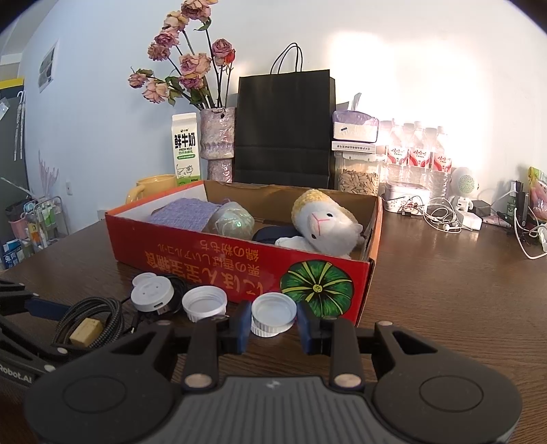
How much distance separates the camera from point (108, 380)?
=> Approximately 0.048 meters.
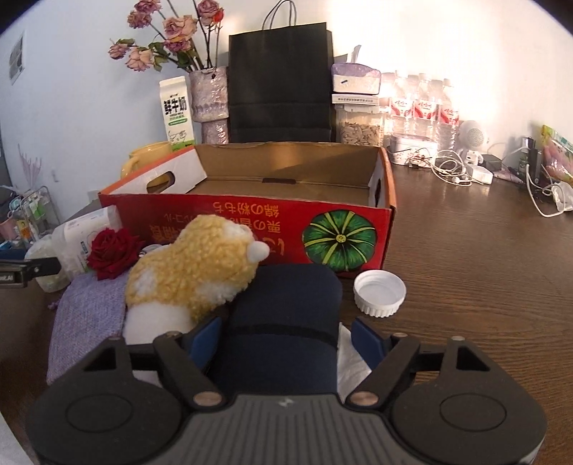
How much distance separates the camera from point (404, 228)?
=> Approximately 0.296 meters.
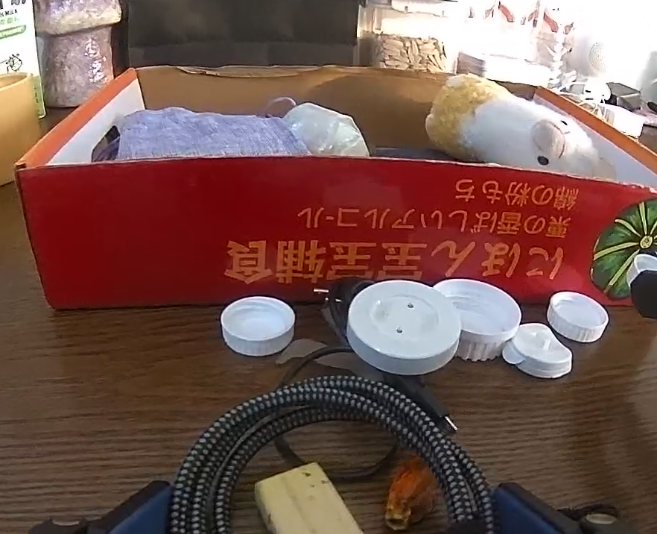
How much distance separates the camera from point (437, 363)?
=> Approximately 0.181 meters.
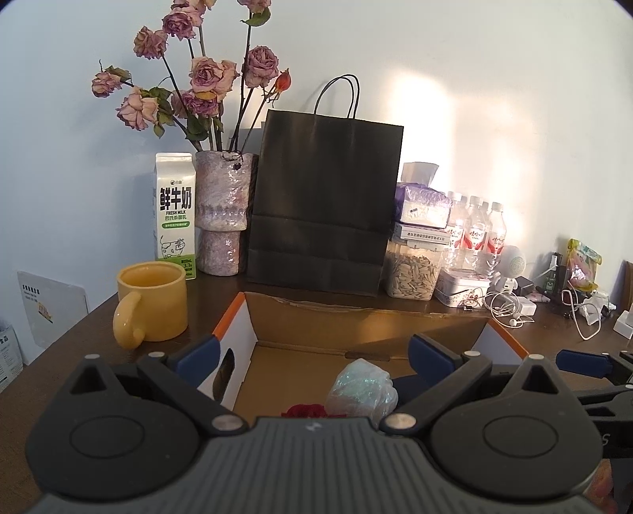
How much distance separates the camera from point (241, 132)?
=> Approximately 0.548 meters.
